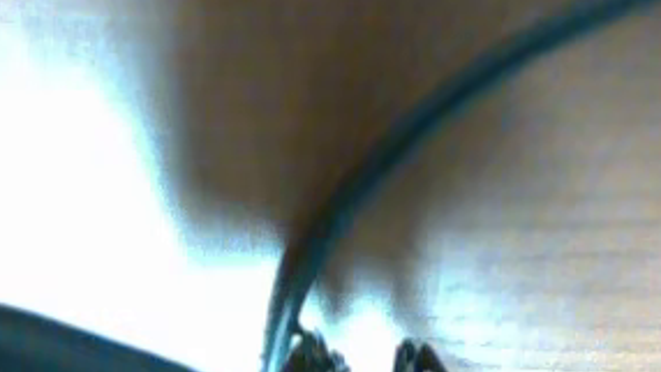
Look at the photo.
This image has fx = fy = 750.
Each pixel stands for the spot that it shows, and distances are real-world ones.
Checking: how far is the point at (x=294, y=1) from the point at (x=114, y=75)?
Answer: roughly 2.8 centimetres
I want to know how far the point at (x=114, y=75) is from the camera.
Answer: Somewhere near 10.8 centimetres.
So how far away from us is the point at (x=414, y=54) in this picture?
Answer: Its depth is about 10.8 centimetres.
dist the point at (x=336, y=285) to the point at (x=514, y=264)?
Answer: They're about 2.8 centimetres apart.
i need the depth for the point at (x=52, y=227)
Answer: 11.5 centimetres, roughly.
